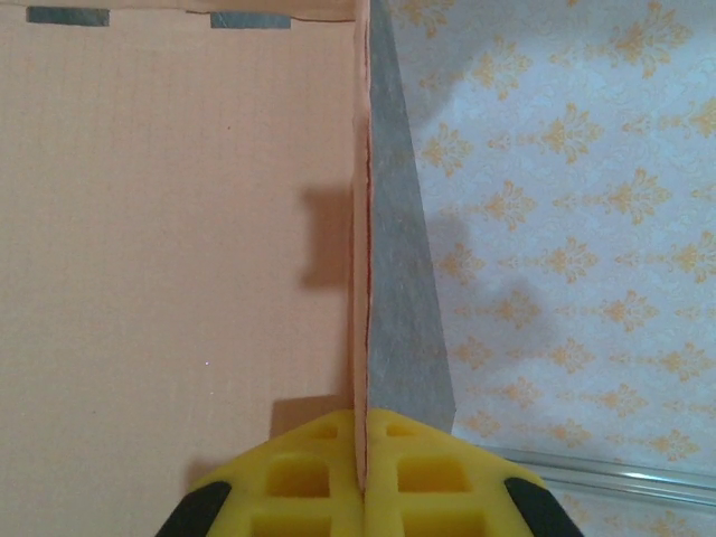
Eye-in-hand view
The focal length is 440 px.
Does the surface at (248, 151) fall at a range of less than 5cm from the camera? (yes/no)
no
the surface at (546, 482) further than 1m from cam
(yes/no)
no
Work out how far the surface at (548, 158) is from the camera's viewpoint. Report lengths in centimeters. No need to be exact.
It's roughly 44cm from the lens.
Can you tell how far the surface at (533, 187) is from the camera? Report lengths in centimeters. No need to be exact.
Maybe 47cm.
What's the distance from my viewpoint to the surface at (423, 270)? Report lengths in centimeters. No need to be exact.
51cm or so.
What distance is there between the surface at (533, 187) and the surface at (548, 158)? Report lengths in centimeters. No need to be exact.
They're about 3cm apart.
